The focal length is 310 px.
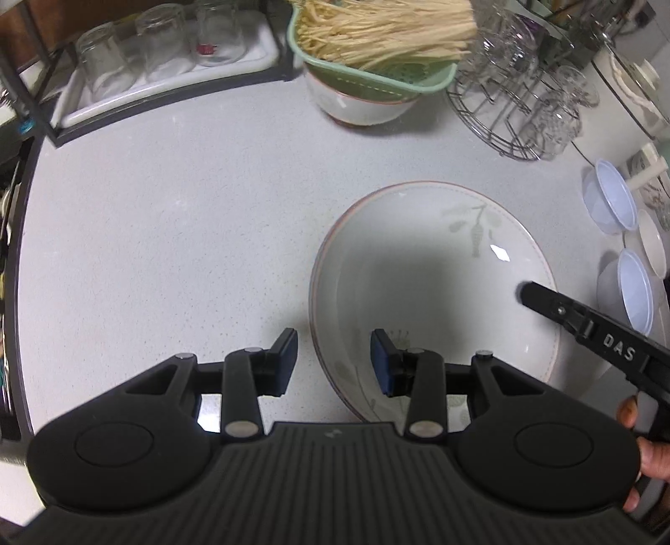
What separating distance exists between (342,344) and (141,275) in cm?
16.5

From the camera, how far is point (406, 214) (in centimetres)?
22.0

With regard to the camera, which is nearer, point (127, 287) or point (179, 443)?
point (179, 443)

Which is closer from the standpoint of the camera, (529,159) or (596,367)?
(596,367)

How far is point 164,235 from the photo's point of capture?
0.750ft

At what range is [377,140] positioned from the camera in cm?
29.7

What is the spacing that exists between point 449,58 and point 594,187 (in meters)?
0.302

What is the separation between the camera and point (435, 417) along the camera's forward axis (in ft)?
0.214

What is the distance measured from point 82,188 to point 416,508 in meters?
0.340

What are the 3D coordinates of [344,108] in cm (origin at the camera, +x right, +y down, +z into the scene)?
(0.8, -13.2, 24.6)

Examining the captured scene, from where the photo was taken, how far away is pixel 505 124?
35.2 cm

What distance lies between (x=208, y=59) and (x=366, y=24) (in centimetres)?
19.5

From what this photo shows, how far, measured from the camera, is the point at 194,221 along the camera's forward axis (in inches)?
9.33

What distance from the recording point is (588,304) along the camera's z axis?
286 millimetres

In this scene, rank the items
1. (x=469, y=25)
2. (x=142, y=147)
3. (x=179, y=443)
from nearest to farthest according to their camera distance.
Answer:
(x=179, y=443)
(x=469, y=25)
(x=142, y=147)

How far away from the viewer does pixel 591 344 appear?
12.9 centimetres

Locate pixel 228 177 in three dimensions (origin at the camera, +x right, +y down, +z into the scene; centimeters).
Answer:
(-9.2, -7.5, 25.5)

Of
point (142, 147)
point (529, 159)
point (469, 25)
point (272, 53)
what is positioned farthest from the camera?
point (529, 159)

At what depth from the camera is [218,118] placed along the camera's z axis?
0.903 feet

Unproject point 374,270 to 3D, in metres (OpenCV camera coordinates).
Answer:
(0.027, 0.005, 0.210)

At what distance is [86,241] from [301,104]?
9.82 inches

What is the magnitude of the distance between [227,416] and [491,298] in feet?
0.717
